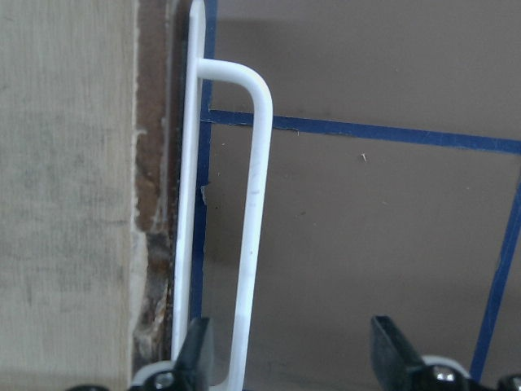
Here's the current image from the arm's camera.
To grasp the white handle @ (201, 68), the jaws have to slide left.
